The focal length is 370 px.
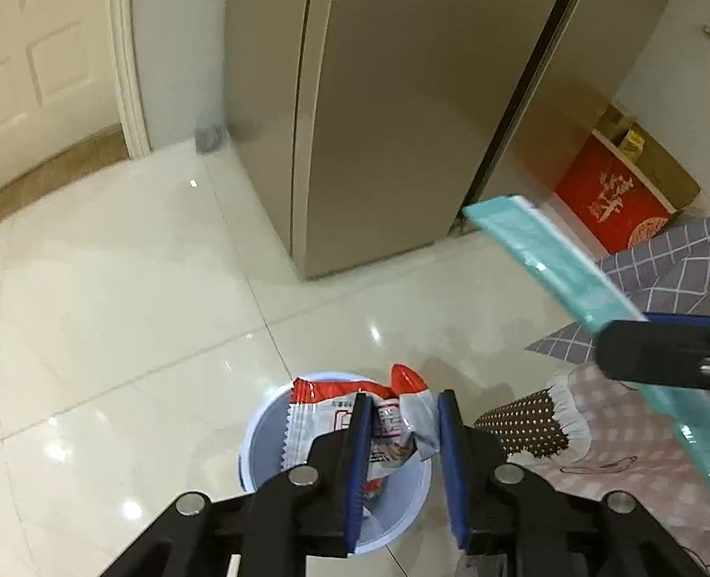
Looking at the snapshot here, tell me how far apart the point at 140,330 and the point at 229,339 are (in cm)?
23.4

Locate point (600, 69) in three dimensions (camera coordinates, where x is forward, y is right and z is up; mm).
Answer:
(657, 585, 565)

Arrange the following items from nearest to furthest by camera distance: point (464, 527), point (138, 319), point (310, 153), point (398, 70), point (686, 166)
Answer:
point (464, 527)
point (398, 70)
point (310, 153)
point (138, 319)
point (686, 166)

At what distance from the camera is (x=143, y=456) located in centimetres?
63.1

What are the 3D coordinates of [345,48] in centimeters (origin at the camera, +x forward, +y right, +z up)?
(43.6, -2.3, 32.9)

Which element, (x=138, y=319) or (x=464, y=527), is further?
(x=138, y=319)

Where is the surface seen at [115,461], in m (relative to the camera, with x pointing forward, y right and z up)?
(0.610, -0.524, -0.351)

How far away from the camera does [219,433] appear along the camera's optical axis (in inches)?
27.04

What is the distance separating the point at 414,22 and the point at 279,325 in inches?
26.32

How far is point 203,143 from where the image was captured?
1148 millimetres

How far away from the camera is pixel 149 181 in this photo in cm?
106.1

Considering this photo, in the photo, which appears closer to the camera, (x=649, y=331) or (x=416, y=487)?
(x=649, y=331)

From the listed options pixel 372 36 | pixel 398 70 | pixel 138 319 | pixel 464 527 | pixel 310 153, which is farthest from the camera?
pixel 138 319

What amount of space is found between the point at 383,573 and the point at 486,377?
20.00 inches

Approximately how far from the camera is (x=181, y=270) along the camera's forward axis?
35.14 inches

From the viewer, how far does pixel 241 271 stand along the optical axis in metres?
0.911

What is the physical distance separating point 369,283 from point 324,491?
0.868m

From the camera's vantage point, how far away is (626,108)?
103.2 centimetres

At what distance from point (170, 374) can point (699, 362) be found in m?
0.858

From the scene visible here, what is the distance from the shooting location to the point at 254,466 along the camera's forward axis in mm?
462

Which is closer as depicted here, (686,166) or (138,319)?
(138,319)

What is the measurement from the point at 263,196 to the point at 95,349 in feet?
1.930

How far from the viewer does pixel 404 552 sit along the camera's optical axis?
1.912 ft
